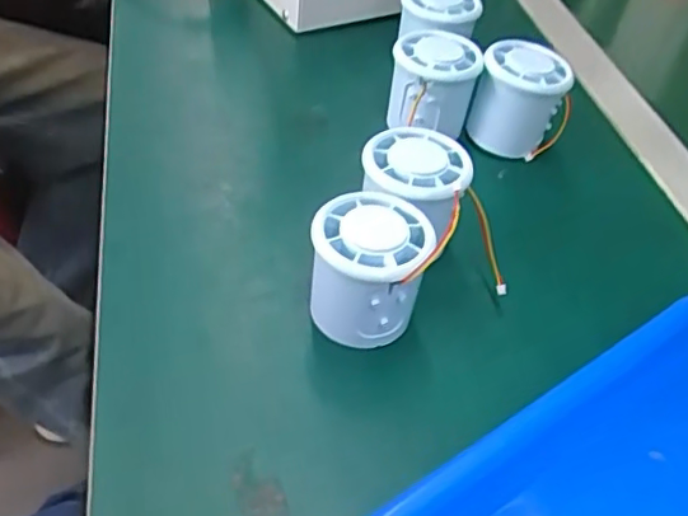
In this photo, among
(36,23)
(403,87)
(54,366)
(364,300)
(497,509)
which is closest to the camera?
(497,509)

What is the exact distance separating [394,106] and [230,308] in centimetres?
18.5

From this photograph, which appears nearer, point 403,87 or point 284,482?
point 284,482

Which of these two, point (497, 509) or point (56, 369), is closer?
point (497, 509)

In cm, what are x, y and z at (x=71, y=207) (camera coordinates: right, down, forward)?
(-35.8, -6.6, 96.5)

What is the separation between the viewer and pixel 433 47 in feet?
1.56

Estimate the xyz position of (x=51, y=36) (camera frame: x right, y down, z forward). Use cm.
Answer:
(-37.2, -28.2, 93.3)

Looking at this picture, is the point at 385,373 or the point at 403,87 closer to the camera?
the point at 385,373

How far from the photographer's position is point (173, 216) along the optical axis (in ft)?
1.33

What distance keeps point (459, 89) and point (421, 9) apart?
0.09 m

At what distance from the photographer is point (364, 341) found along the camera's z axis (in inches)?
14.14

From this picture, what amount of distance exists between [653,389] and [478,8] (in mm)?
314

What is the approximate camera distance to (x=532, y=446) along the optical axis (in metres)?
0.30

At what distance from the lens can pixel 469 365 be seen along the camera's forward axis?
14.14 inches

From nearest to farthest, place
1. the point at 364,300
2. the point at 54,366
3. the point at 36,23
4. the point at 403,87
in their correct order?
the point at 364,300 < the point at 403,87 < the point at 54,366 < the point at 36,23

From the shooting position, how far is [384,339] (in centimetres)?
36.3

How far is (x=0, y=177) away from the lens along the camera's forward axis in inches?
36.55

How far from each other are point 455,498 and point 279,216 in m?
0.20

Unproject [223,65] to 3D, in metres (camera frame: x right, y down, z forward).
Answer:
(-0.093, -0.149, 0.566)

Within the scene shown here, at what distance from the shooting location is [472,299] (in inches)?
15.24

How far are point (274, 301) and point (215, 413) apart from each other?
0.241 ft

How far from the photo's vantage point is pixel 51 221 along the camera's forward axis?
3.170 ft

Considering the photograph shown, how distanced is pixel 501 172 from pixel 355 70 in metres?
0.14
